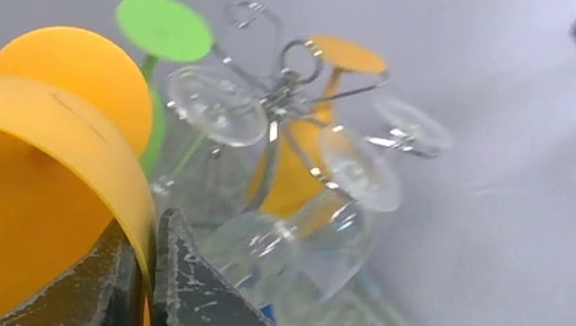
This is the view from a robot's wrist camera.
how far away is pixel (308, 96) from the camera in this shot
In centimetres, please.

~50.8 centimeters.

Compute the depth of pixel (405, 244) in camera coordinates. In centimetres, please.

~91.8 centimeters.

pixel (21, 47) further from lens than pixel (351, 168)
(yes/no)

No.

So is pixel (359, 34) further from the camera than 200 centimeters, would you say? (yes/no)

No.

